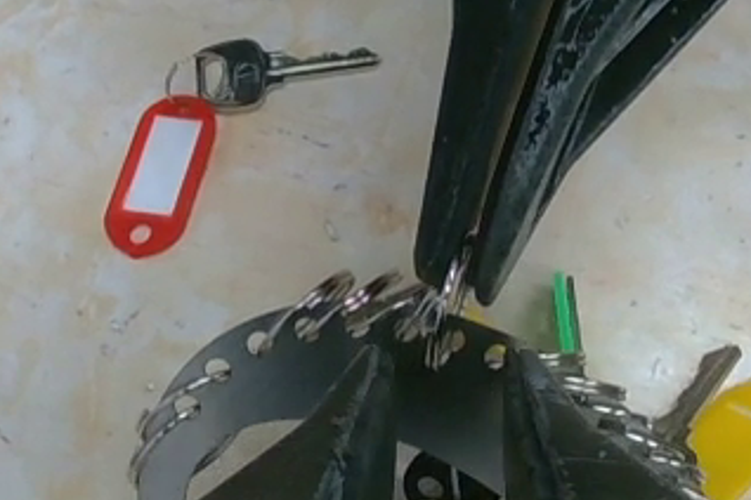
Query: What gripper opening do I need for the red tag seen at <157, 189>? Round it. Spell it out.
Result: one inch
Query: Work out how far the red tag seen at <157, 189> is from the camera's viewpoint. Round it. Spell it out.
Result: ten inches
